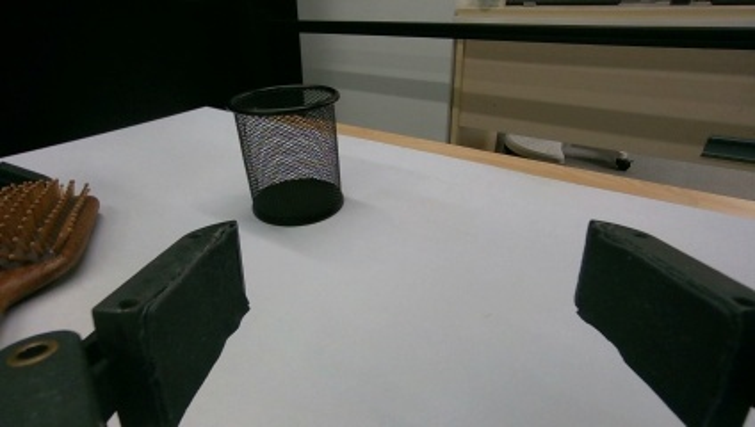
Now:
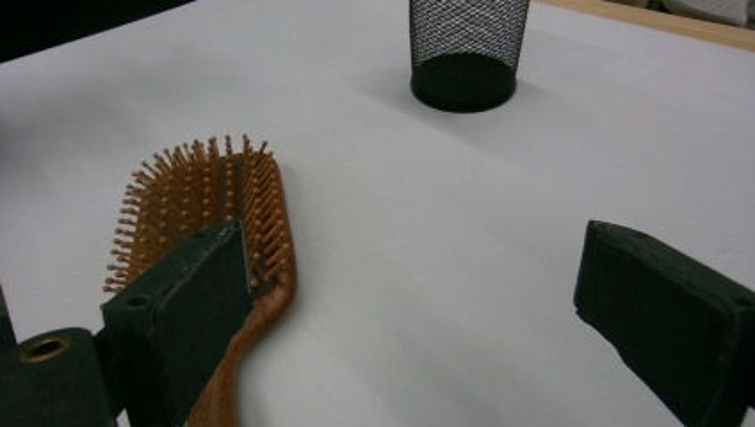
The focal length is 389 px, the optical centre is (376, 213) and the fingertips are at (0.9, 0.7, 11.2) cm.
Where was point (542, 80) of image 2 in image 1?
[363, 197]
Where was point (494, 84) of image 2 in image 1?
[322, 200]
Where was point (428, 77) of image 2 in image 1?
[266, 199]
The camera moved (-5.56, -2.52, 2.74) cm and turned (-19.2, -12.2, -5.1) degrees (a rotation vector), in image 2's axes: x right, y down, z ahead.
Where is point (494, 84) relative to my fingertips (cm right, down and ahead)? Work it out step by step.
In image 1: (322, 200)
Lens distortion: small
Without the rotation = (322, 200) rotated by (19.2, 12.2, 5.1) degrees = (413, 62)
Disparity in x = 413 - 494 = -81 px
Pixels from centre = 413 - 376 = 37 px
Depth = (focal length * move right - pixels from centre * move ahead) / disparity = (389 * (-5.56) - 37 * 2.74) / (-81) = (-2162.84 - 101.38) / (-81) = -2264.22 / (-81) = 28.0 cm
Right of the camera = (x - centre x) * depth / focal length = (494 - 376) * 28.0 / 389 = 8.5 cm
Down from the camera = (y - centre y) * depth / focal length = (84 - 213) * 28.0 / 389 = -9.3 cm
From the fingertips = (right, down, depth) - fingertips = (8.5, -9.3, 28.0) - (0.9, 0.7, 11.2) = (7.6, -10.0, 16.8) cm
Is that point where the fingertips would close? no
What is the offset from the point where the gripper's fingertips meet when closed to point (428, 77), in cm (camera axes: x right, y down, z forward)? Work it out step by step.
In image 1: (266, 199)
Lens distortion: small
Without the rotation = (266, 199) rotated by (19.2, 12.2, 5.1) degrees = (355, 58)
Disparity in x = 355 - 428 = -73 px
Pixels from centre = 355 - 376 = -21 px
Depth = (focal length * move right - pixels from centre * move ahead) / disparity = (389 * (-5.56) - (-21) * 2.74) / (-73) = (-2162.84 - (-57.54)) / (-73) = -2105.3 / (-73) = 28.8 cm
Right of the camera = (x - centre x) * depth / focal length = (428 - 376) * 28.8 / 389 = 3.8 cm
Down from the camera = (y - centre y) * depth / focal length = (77 - 213) * 28.8 / 389 = -10.1 cm
From the fingertips = (right, down, depth) - fingertips = (3.8, -10.1, 28.8) - (0.9, 0.7, 11.2) = (2.9, -10.8, 17.6) cm
Is that point where the fingertips would close? no
